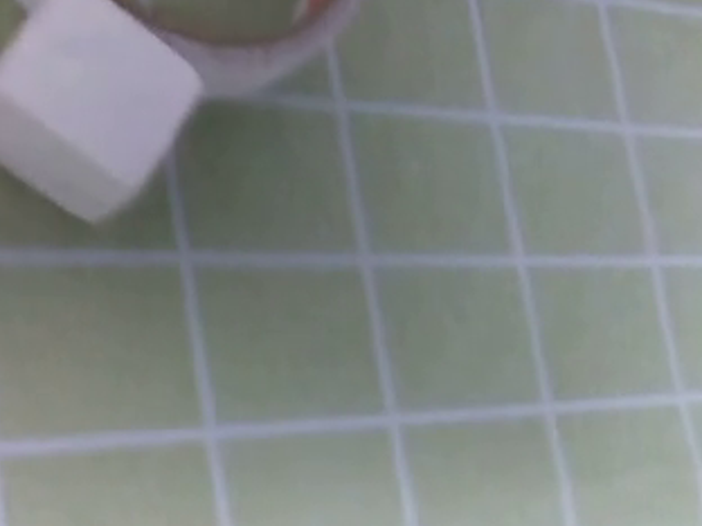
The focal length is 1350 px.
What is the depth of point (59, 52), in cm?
27.1
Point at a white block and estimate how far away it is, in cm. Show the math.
Pixel: (79, 109)
Opposite edges: (27, 180), (143, 26)
Size in the image = √((143 - 27)² + (180 - 26)²) = 193 px
Real size ≈ 4.1 cm
Depth = focal length · real size / size in the image = 1350 · 4.1 / 193 = 28.7 cm
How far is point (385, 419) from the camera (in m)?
0.34
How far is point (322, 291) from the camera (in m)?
0.33
